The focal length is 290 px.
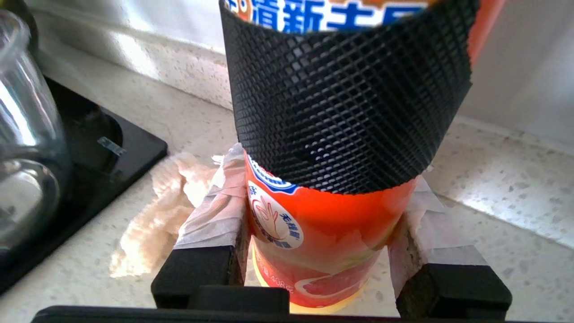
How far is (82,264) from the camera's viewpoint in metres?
0.140

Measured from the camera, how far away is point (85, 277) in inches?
5.34

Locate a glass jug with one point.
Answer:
[26, 147]

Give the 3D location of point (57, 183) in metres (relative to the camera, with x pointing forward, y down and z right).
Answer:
(0.153, 0.010, -0.123)

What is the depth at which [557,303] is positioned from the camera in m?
0.113

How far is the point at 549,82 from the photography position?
0.393ft

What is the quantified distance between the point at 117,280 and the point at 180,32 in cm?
17.2

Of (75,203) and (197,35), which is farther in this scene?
(197,35)

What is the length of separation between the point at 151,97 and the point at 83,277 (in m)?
0.134

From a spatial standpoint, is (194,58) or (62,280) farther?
(194,58)

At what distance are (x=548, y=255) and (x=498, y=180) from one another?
0.039 metres

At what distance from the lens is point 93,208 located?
15.5cm

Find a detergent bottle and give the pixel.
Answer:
[332, 224]

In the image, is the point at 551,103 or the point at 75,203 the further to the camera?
the point at 75,203

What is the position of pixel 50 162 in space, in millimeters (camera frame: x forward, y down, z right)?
(150, -2, -124)

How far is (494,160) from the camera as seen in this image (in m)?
0.147

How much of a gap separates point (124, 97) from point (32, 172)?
0.319ft

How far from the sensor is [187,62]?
20.9 cm

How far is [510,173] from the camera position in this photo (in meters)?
0.145
